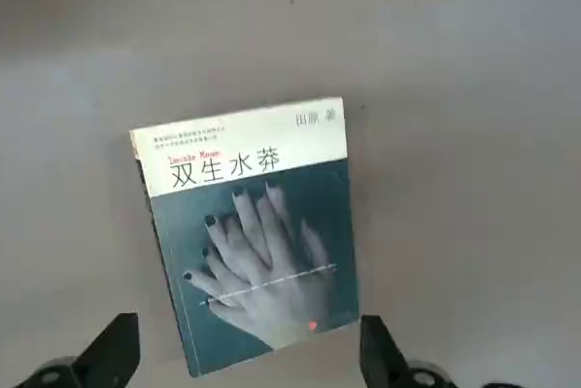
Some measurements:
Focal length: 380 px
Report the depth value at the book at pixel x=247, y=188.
30.2 centimetres.
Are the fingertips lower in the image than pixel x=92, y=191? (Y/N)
Y.
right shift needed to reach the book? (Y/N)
N.
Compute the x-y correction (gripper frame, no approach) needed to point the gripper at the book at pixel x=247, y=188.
1.4 centimetres left and 4.0 centimetres up.
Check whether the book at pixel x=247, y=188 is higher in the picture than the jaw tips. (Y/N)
Y.
